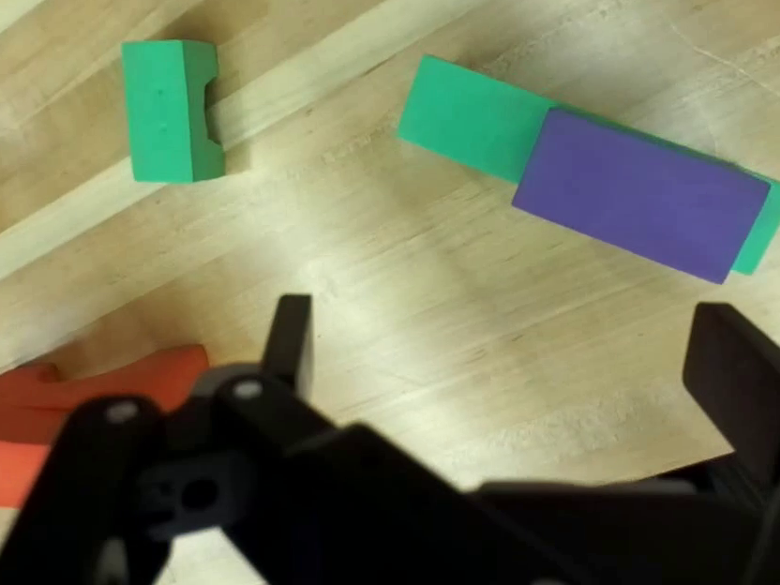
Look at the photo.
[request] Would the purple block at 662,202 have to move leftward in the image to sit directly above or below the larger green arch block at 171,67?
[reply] yes
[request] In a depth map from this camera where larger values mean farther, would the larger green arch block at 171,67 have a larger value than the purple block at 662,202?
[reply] yes
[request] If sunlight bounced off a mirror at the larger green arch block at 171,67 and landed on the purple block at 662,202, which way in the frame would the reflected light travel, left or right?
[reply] right
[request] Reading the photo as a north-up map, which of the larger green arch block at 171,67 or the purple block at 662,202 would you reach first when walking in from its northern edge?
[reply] the larger green arch block
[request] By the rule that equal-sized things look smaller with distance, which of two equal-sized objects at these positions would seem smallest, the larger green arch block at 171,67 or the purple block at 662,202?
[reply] the larger green arch block
